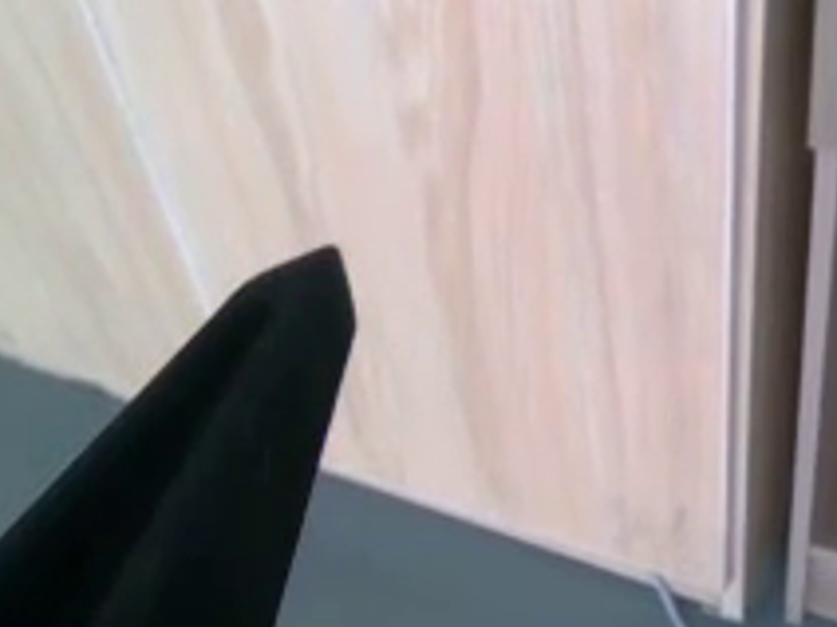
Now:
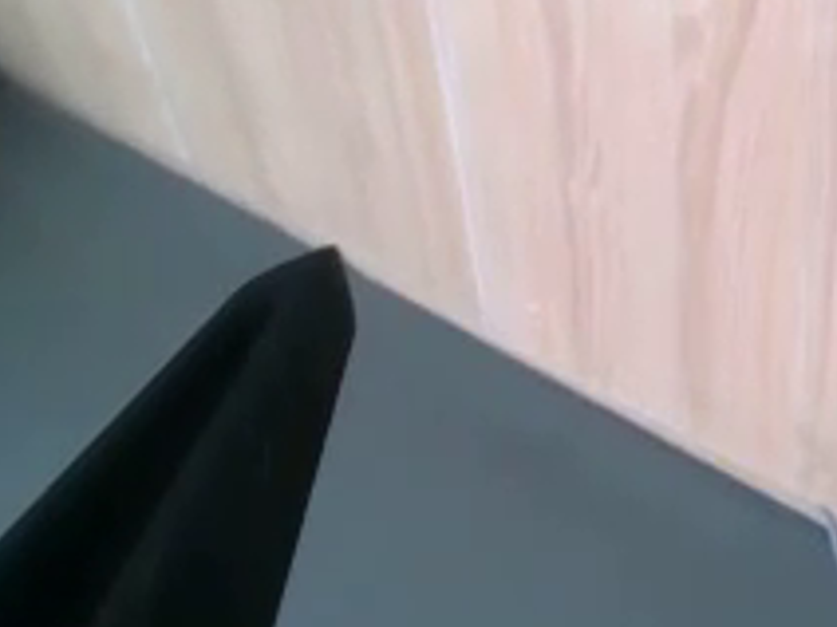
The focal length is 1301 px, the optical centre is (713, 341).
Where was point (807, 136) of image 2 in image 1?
[559, 211]
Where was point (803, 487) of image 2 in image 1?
[622, 554]
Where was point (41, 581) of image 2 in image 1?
on the gripper
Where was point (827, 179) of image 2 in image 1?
[588, 252]
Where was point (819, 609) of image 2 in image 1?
out of view
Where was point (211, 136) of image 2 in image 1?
out of view
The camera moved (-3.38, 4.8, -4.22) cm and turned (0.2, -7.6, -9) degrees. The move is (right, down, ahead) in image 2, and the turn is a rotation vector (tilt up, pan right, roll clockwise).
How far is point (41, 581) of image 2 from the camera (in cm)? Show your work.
Match in image 1: it moves with the camera, so can't triangulate
Depth by eye ≈ 8.8 cm
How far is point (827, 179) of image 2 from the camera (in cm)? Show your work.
Match in image 1: (588, 252)
Lens distortion: small
Corrected for the turn = (588, 252) rotated by (-0.2, 7.6, 9) degrees = (775, 252)
Parallax in y = 252 - 179 = 73 px
Pixels from centre = 252 - 341 = -89 px
Depth = (focal length · move down - pixels from centre · move ahead) / parallax = (1301 · 4.8 - (-89) · (-4.22)) / 73 = (6244.8 - 375.58) / 73 = 5869.22 / 73 = 80.4 cm
